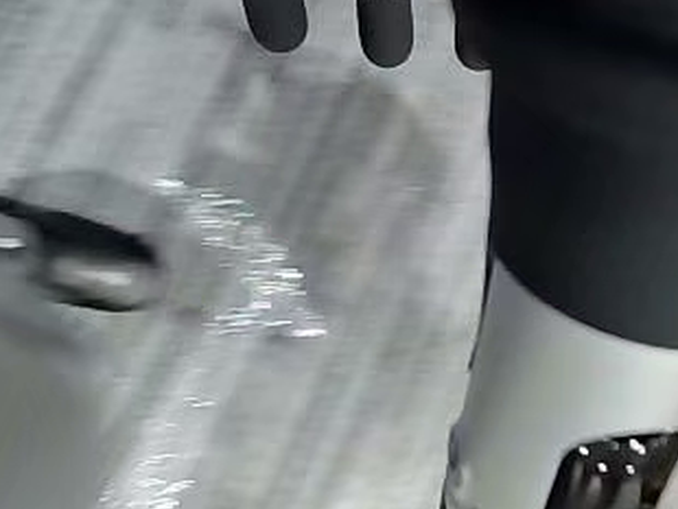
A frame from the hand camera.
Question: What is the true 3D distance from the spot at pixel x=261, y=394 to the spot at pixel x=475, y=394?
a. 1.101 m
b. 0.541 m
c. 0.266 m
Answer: b

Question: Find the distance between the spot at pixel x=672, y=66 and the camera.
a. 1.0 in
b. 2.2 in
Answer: b

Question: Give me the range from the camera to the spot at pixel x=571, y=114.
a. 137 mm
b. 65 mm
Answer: b

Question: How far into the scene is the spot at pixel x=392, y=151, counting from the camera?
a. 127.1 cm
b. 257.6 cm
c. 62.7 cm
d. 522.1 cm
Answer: c

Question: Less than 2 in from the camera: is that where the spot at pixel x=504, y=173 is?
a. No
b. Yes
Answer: a

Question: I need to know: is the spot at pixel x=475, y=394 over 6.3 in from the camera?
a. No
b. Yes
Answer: a

